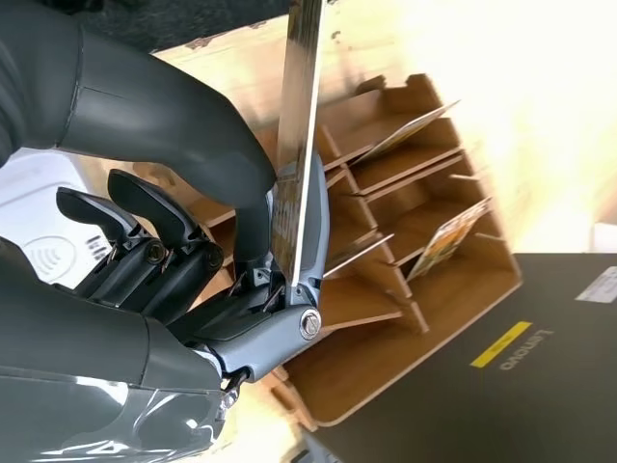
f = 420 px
- depth excess of the surface at [607, 162] over the box at [410, 242]: 360 mm.
- measured depth of the surface at [378, 38]: 375 mm.
- the surface at [351, 301] range from camera: 292 mm.
- real distance the surface at [378, 38] to the box at [410, 242]: 193 mm.
